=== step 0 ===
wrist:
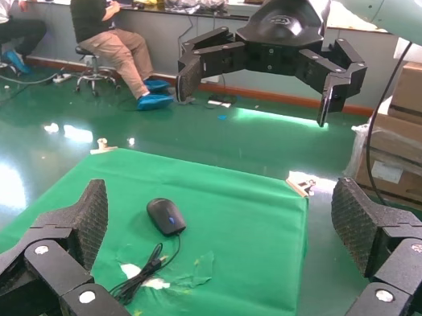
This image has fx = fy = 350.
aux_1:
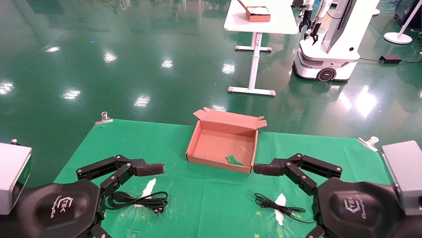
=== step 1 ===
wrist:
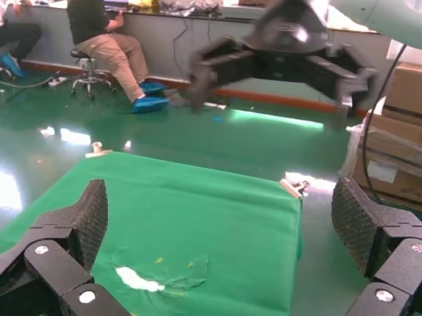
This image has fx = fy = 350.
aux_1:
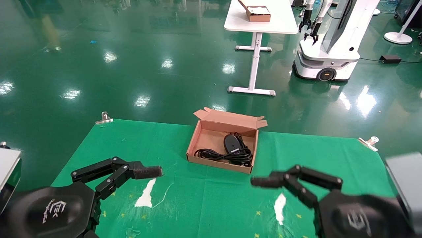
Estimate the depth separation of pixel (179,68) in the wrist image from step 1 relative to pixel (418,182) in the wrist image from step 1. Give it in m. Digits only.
1.52
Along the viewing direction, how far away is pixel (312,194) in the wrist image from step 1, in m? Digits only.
2.20
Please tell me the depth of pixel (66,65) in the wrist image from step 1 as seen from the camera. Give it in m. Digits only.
3.93
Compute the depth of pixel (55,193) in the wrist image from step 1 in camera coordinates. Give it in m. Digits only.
0.82
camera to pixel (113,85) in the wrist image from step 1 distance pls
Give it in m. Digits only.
3.62
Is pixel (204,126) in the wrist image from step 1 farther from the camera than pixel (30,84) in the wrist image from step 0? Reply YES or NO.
NO
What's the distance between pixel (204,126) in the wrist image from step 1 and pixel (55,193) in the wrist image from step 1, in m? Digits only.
2.23
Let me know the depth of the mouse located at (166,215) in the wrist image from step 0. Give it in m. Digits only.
0.71
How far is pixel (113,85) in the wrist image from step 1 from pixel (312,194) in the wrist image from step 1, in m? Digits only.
2.39
